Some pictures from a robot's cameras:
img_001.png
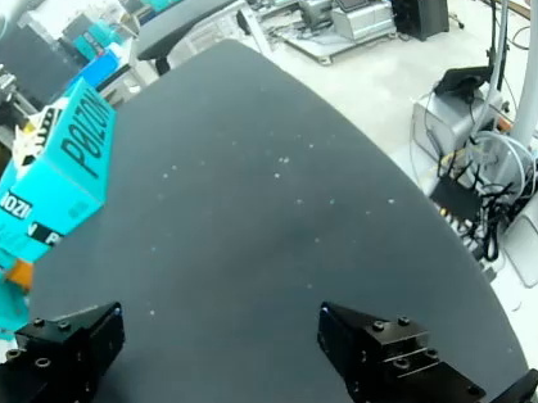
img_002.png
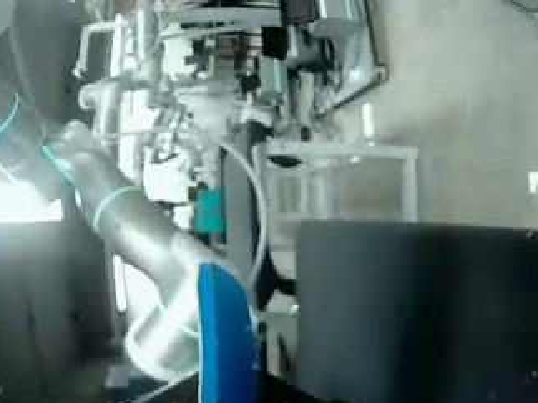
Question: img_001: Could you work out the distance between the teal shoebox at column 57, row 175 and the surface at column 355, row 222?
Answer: Measured point to point, the teal shoebox at column 57, row 175 and the surface at column 355, row 222 are 17.4 inches apart.

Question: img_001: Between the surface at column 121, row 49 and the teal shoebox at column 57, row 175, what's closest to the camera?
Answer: Between the surface at column 121, row 49 and the teal shoebox at column 57, row 175, the one that comes first in depth is the teal shoebox at column 57, row 175.

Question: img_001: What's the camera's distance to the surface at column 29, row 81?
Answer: From the lens, the surface at column 29, row 81 is about 42.6 inches away.

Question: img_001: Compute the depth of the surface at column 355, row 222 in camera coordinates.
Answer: The surface at column 355, row 222 appears at a camera distance of 10.4 inches.

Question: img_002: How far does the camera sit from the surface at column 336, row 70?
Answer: The estimated depth of the surface at column 336, row 70 from the camera is 76.9 inches.

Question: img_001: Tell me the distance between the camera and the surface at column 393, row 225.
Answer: Looking through the camera, the surface at column 393, row 225 is about 9.7 inches away.

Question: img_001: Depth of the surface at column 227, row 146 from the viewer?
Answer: The camera sees the surface at column 227, row 146 at a depth of 15.4 inches.

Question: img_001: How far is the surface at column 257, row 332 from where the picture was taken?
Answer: The distance from the camera to the surface at column 257, row 332 is 9.2 inches.

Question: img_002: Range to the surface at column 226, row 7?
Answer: The surface at column 226, row 7 has a depth from the camera of 72.0 inches.

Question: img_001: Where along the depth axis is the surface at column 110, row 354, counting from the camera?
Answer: The surface at column 110, row 354 is at a depth of 3.1 inches.

